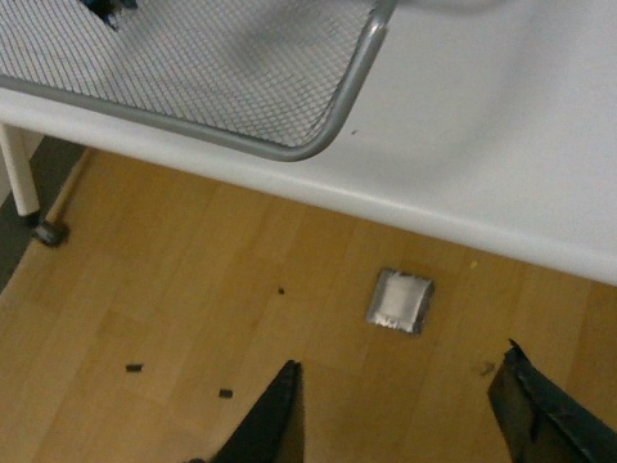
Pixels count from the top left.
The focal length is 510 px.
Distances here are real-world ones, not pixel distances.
Q: The spot at (x=112, y=196) and the spot at (x=464, y=19): distance?
A: Around 1044 mm
Q: How far does the camera sit from the spot at (x=464, y=19)?
A: Around 293 mm
Q: For this image, determine the depth of the spot at (x=125, y=254).
A: Around 1130 mm
Q: Now determine: the spot at (x=229, y=448) or the spot at (x=355, y=208), which is farther from the camera?
A: The spot at (x=355, y=208)
Q: What is the depth value of the spot at (x=544, y=247)?
A: Around 235 mm
Q: need distance the spot at (x=229, y=448) to the spot at (x=500, y=58)
A: Around 268 mm
Q: Does the spot at (x=112, y=196) lie beyond 2000 mm of the camera? Return a boolean.
A: False
